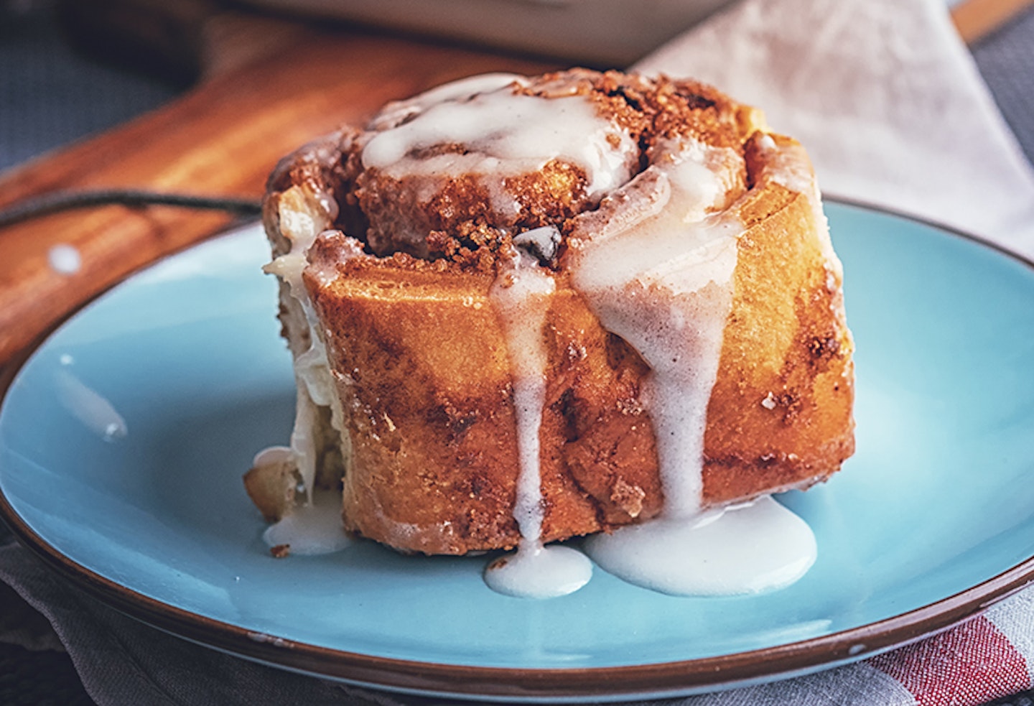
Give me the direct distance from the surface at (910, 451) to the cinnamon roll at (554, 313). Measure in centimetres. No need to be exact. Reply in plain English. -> The distance of the surface at (910, 451) from the cinnamon roll at (554, 313) is about 8 centimeters.
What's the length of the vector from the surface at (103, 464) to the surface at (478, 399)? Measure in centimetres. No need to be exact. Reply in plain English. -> The straight-line distance between the surface at (103, 464) and the surface at (478, 399) is 8 centimeters.
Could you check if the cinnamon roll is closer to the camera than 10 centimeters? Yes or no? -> no
